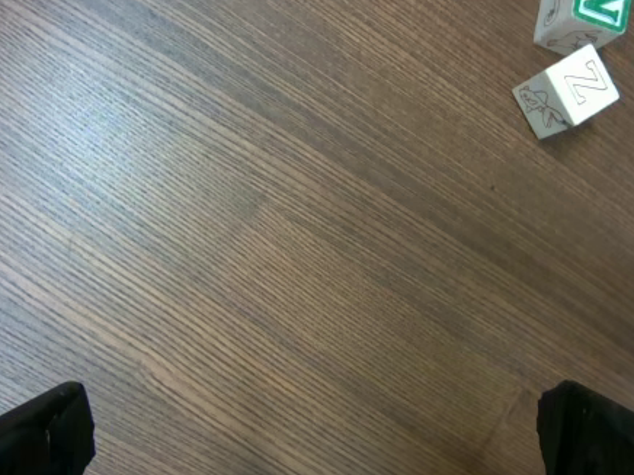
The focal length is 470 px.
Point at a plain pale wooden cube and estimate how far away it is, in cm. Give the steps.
Pixel: (570, 92)
Edge pixels: (551, 67), (582, 121)
Apparent size = √((582 - 551)² + (121 - 67)²) = 62 px
True size ≈ 3.0 cm
Distance = focal length × true size / apparent size = 470 × 3.0 / 62 = 22.7 cm
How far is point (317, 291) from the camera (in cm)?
22.9
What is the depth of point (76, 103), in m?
0.213
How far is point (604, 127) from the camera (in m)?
0.262
